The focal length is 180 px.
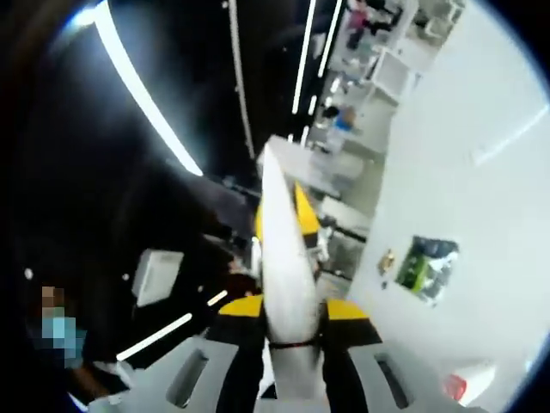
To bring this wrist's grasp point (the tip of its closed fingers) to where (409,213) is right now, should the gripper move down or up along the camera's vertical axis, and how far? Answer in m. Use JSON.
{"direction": "up", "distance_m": 0.058}

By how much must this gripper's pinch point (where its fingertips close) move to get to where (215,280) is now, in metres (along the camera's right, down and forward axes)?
(-1.911, 1.671, 4.279)

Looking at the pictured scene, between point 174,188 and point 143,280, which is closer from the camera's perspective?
point 143,280

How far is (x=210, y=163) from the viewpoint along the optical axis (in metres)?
3.151

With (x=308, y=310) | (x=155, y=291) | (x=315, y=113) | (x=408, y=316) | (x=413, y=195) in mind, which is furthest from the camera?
(x=315, y=113)

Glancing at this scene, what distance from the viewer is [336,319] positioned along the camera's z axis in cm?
7.9

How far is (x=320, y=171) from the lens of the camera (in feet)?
13.855

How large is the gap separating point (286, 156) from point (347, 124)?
2.189 metres

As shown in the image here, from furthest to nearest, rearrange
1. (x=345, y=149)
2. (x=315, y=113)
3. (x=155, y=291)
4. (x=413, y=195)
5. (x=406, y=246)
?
(x=315, y=113), (x=345, y=149), (x=155, y=291), (x=413, y=195), (x=406, y=246)

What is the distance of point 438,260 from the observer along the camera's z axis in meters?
0.177

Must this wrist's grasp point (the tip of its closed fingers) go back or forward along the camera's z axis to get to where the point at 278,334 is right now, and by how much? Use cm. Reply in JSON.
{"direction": "back", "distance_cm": 4.5}

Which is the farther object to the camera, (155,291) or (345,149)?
(345,149)

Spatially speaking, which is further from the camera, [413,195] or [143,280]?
[143,280]

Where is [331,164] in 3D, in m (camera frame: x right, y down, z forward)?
(0.958, -1.080, 3.727)

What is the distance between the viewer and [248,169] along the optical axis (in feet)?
14.904

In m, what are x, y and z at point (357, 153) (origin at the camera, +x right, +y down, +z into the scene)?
(1.413, -1.237, 3.326)

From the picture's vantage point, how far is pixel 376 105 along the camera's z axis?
6.486ft

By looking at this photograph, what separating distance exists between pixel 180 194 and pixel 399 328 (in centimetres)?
303.4

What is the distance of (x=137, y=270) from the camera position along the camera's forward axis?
1940 mm

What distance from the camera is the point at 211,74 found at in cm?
195.5

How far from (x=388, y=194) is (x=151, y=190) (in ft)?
8.683

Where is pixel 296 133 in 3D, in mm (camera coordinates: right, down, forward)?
(276, -2352, 4906)

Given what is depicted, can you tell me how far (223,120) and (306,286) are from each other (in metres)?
3.441

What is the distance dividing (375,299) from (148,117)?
6.617 feet

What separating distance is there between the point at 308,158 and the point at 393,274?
4.401 metres

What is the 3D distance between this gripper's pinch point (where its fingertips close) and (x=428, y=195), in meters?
0.286

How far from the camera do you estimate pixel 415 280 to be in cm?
21.0
